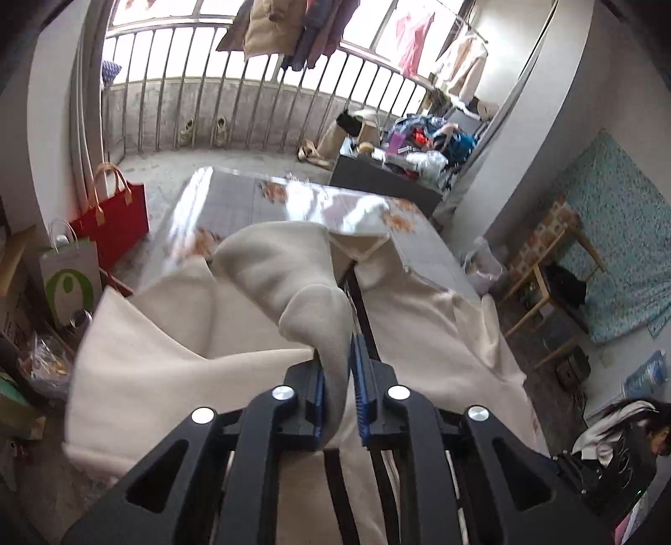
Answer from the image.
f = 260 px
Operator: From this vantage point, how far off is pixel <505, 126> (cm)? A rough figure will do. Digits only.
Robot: 110
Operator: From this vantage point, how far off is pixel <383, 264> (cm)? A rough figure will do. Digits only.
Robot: 39
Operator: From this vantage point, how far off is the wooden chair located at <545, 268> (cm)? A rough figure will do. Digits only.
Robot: 102
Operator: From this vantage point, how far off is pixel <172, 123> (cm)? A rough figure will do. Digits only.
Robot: 134
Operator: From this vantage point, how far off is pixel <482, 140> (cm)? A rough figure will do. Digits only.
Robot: 133
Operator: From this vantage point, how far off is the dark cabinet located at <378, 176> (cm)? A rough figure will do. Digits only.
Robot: 112
